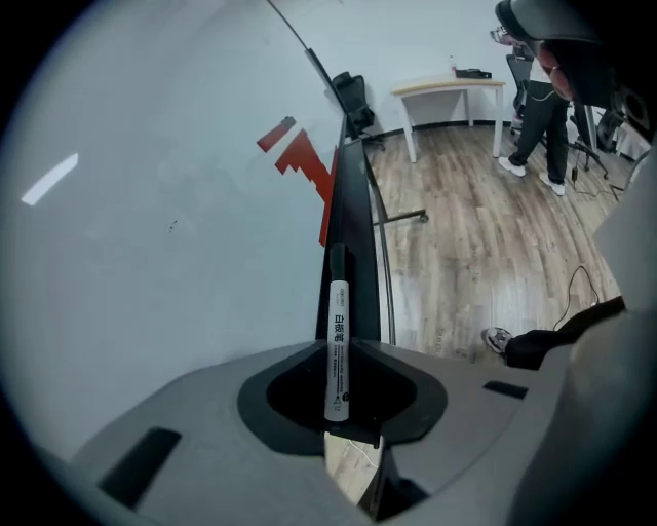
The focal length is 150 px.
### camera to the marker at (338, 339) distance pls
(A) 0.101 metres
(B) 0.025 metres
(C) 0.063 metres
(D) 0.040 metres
A

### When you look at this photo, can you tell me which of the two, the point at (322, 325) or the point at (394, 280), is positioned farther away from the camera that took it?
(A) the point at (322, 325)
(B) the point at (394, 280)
B

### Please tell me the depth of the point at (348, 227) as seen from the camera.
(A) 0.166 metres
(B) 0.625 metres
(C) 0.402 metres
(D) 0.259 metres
A

